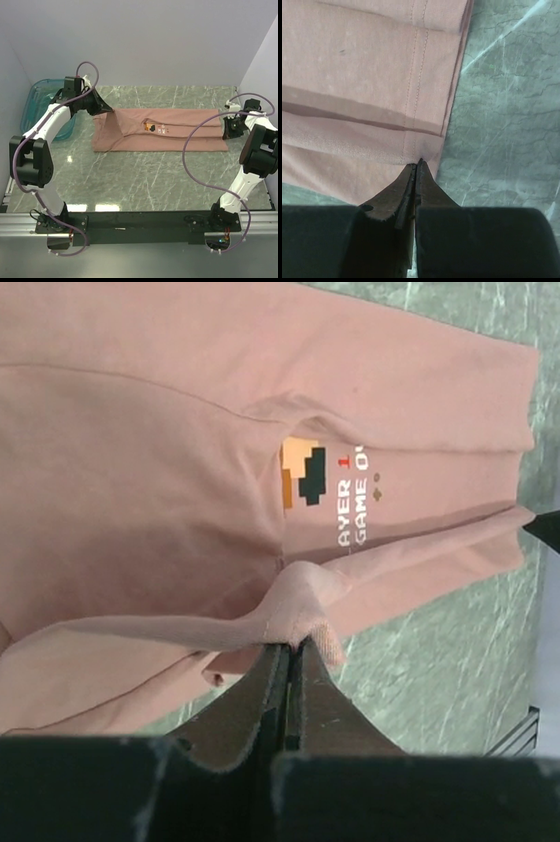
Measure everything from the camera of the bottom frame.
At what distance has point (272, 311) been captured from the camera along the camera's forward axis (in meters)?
0.34

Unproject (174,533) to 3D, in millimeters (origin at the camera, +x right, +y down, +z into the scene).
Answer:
(-61, -16, 318)

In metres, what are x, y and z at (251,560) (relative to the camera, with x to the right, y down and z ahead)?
(-0.018, -0.001, 0.355)

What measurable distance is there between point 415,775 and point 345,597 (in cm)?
39.6

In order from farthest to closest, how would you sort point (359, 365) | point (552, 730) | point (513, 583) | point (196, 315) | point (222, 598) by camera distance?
point (552, 730) > point (513, 583) > point (359, 365) > point (222, 598) > point (196, 315)

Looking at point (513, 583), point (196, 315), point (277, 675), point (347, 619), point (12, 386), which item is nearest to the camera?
point (277, 675)

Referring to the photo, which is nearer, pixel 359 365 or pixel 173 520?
pixel 173 520

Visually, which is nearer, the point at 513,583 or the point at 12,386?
the point at 12,386

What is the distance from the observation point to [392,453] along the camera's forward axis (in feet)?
1.48

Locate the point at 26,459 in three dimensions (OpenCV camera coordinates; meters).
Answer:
(-0.118, -0.048, 0.260)

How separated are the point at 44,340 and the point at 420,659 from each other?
0.43 meters

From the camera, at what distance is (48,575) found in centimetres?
27.6

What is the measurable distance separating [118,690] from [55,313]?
190mm

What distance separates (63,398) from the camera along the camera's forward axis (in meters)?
0.27

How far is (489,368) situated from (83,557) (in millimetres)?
438

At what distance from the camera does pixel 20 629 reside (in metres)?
0.27

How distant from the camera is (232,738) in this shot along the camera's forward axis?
7.8 cm

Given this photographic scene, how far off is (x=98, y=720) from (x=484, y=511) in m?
0.46

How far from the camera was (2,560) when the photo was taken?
0.26 meters

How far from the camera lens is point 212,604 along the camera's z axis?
13.48 inches

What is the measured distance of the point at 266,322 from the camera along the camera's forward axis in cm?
33.7

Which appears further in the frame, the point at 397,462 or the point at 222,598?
the point at 397,462

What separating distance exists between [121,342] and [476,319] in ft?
1.22
